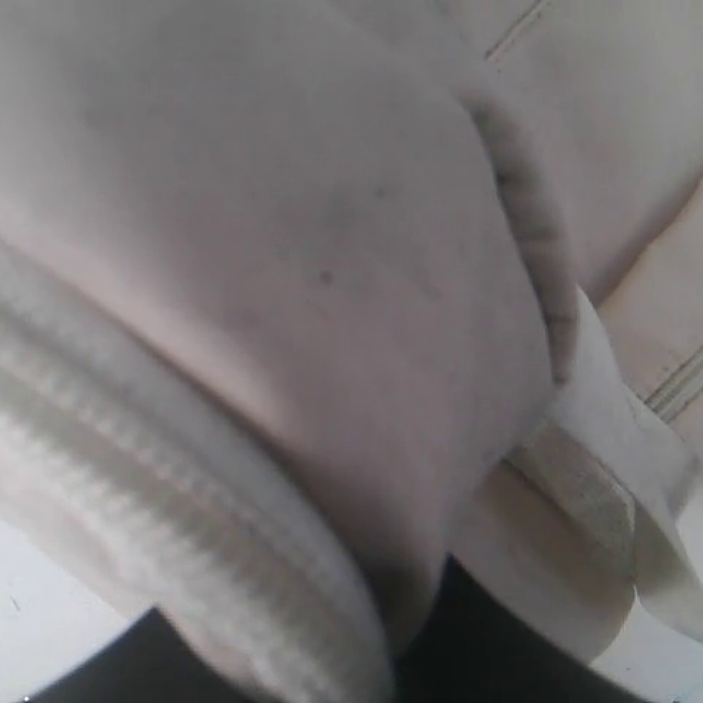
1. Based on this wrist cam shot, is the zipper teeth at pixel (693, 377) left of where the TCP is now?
no
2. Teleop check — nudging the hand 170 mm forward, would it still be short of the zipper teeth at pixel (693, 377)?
no
